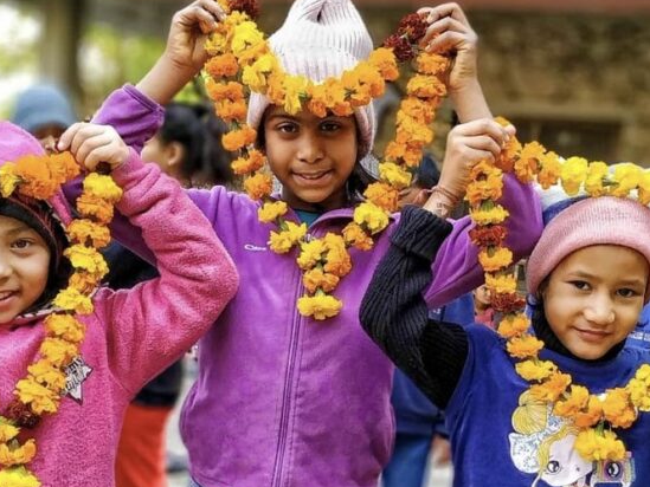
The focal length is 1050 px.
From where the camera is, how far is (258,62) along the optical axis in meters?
2.42

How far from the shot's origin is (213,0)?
252cm

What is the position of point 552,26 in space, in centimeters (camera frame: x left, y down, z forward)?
(-202, -193, 945)

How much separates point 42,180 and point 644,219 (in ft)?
4.36

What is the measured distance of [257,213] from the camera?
2.56 m

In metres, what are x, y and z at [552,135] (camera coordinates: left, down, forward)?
(-0.69, -0.33, 3.23)

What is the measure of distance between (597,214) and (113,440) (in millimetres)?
1202

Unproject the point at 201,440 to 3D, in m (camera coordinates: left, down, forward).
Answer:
(0.30, 0.47, 2.51)

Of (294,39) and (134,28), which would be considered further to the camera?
(134,28)

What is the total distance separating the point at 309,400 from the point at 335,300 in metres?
0.24

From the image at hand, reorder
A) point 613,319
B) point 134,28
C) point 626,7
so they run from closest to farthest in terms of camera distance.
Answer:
point 613,319 < point 626,7 < point 134,28

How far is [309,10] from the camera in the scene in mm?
2559

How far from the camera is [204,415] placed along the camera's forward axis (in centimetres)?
250

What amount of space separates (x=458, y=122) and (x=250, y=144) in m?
0.51

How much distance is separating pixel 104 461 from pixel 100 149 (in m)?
0.70

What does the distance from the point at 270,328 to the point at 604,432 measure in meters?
0.79

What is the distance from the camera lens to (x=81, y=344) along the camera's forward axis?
7.60ft

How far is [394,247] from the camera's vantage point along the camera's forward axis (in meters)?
2.31

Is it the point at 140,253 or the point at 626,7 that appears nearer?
the point at 140,253

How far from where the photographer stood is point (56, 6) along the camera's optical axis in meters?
10.2

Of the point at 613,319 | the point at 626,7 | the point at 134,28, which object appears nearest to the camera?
the point at 613,319

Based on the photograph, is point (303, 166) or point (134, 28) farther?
point (134, 28)

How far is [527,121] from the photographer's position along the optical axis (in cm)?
378
